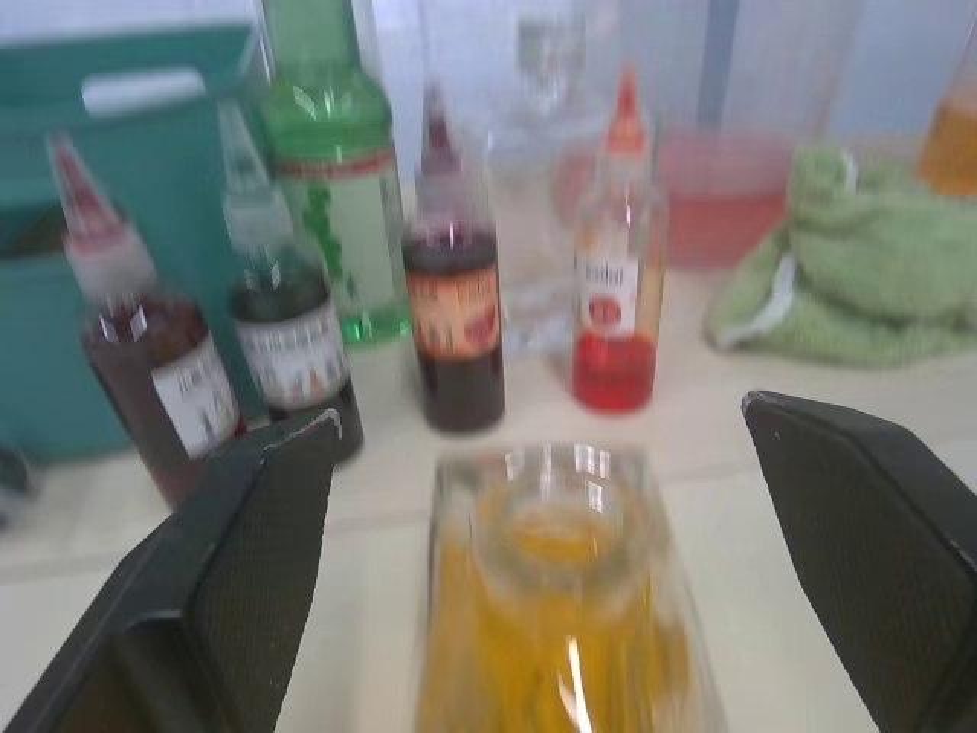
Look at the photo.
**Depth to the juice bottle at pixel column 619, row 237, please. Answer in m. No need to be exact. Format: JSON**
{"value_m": 0.24}

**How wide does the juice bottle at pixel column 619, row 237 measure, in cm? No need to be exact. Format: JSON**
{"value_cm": 4}

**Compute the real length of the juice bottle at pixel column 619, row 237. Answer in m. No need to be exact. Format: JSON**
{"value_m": 0.14}

